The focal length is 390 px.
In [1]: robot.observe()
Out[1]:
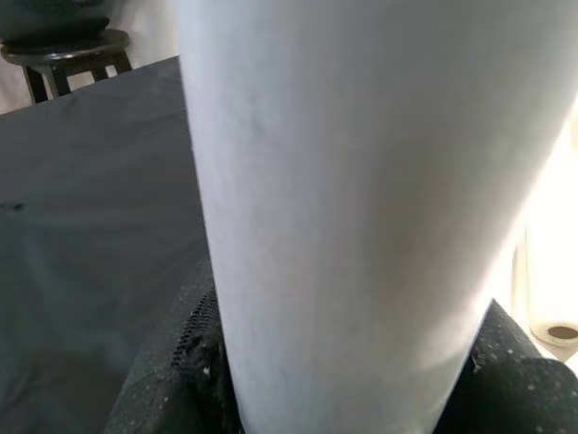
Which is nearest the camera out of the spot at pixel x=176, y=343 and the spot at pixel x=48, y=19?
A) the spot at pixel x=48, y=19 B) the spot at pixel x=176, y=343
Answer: B
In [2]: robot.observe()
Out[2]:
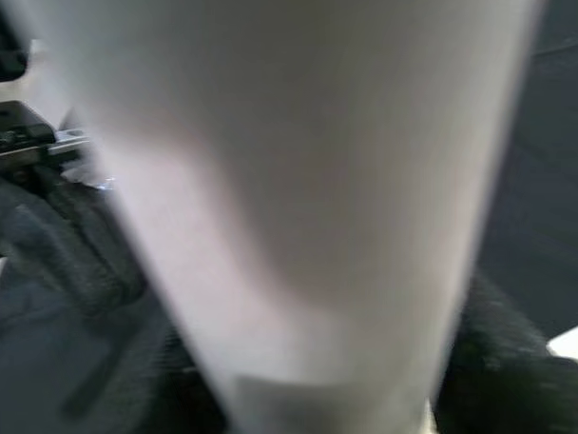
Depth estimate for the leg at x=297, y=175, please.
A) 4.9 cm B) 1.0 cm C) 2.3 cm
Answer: A
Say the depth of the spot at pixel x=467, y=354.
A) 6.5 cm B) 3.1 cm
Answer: A
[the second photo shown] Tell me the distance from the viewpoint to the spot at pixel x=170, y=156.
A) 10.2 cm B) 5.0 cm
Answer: B
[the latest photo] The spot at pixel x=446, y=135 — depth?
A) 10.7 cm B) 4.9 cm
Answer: B
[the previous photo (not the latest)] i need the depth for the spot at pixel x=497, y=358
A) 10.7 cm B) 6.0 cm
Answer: B
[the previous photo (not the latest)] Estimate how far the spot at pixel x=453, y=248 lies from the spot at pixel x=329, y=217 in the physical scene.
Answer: 1.8 cm.
